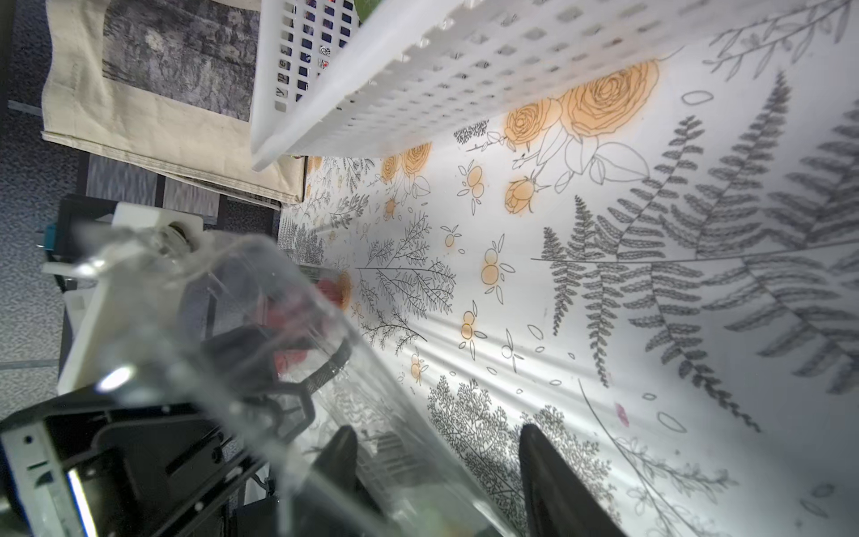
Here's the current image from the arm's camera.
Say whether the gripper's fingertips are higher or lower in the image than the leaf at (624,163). The gripper's fingertips are lower in the image.
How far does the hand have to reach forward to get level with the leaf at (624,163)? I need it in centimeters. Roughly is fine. The leaf at (624,163): 7 cm.
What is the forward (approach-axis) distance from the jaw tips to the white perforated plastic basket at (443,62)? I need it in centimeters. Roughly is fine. I'd say 6 cm.
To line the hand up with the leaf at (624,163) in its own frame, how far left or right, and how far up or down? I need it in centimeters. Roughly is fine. The gripper should go 8 cm right and 7 cm up.
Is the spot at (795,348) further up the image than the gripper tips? Yes.
